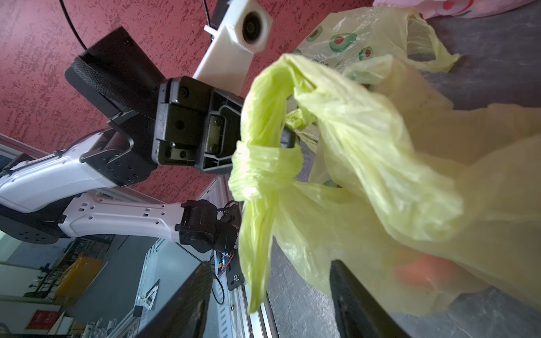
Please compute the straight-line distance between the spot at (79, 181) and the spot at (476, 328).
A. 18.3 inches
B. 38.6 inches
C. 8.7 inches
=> A
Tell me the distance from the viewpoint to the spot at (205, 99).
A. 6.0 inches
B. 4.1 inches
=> A
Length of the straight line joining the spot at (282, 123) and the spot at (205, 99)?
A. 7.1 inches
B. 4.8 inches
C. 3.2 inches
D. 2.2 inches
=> C
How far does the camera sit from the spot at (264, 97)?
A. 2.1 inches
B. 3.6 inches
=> B
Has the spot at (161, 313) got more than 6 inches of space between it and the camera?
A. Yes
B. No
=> B
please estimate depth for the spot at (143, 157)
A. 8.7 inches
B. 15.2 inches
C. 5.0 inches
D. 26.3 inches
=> A
